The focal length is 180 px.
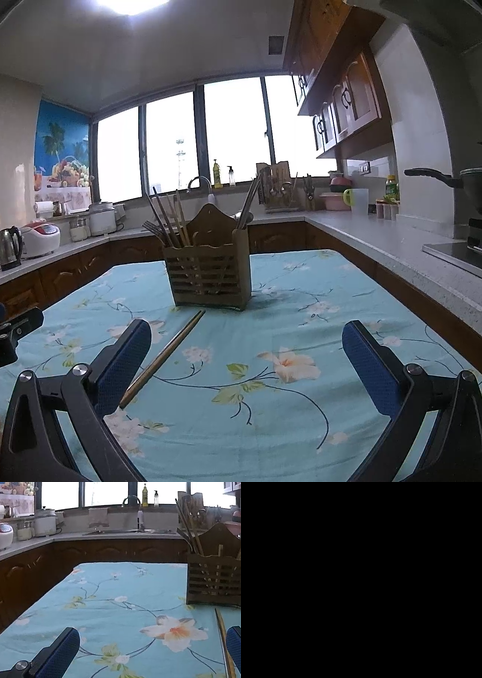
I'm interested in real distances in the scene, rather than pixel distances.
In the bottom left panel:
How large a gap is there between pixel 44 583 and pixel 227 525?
1798 mm

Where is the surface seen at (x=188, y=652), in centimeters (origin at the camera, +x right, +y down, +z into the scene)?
(9.7, 10.9, 23.6)

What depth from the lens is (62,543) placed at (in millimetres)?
1501

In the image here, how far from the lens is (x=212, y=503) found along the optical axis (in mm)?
1768

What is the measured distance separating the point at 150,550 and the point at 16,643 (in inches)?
49.12

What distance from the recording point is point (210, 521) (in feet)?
5.23

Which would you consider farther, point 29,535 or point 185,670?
point 29,535

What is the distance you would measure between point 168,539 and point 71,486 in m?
1.51

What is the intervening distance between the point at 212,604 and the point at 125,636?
213mm

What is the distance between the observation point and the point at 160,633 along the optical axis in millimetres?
286

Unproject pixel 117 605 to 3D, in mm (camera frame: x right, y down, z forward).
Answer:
(-8, 57, 391)

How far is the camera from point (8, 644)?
0.848 ft

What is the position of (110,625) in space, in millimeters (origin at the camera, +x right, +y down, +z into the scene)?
(-21, 84, 320)

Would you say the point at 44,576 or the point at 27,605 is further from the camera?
the point at 44,576

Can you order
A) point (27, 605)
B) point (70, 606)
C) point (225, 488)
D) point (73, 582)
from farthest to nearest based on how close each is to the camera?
point (225, 488) → point (27, 605) → point (73, 582) → point (70, 606)

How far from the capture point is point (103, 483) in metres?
1.95

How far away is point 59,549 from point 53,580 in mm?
283

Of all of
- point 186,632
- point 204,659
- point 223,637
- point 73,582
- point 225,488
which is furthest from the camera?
point 225,488

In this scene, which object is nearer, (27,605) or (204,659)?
(204,659)

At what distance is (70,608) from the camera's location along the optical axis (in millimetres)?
388

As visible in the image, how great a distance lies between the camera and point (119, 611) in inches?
14.44

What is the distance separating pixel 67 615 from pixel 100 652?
5.42 inches

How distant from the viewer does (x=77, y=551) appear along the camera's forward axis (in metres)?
1.50
